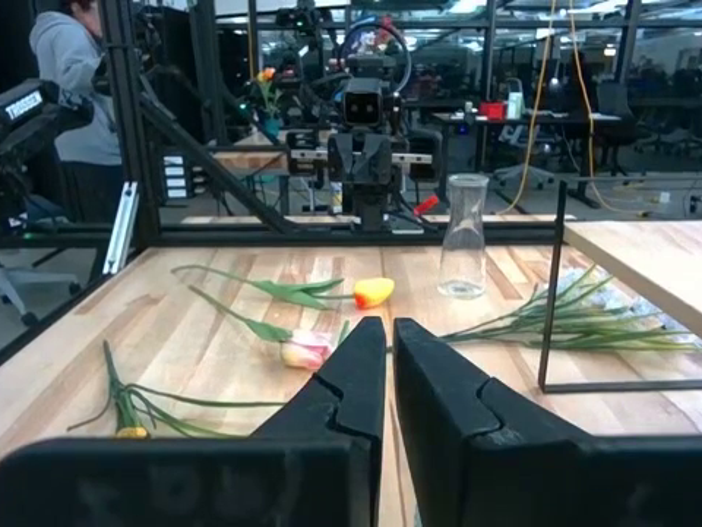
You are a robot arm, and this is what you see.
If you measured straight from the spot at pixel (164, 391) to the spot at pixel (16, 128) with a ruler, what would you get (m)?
around 0.565m
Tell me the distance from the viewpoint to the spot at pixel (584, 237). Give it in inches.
around 13.0in
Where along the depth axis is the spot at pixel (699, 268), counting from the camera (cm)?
around 27.1cm
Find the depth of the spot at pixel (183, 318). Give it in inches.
around 21.1in
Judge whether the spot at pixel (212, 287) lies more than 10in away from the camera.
yes
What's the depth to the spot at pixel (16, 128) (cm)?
around 72.0cm
